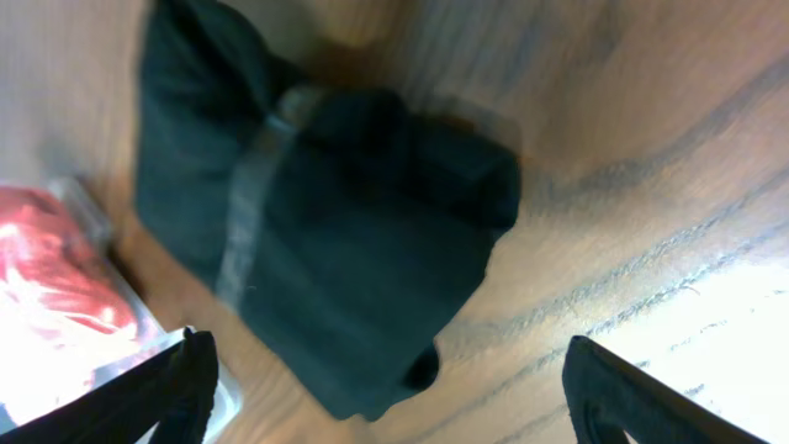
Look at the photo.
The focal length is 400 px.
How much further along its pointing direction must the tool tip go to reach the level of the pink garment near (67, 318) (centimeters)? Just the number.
14.7
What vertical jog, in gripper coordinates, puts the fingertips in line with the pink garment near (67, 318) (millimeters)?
104 down
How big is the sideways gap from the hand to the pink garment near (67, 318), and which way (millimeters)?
225 to the left
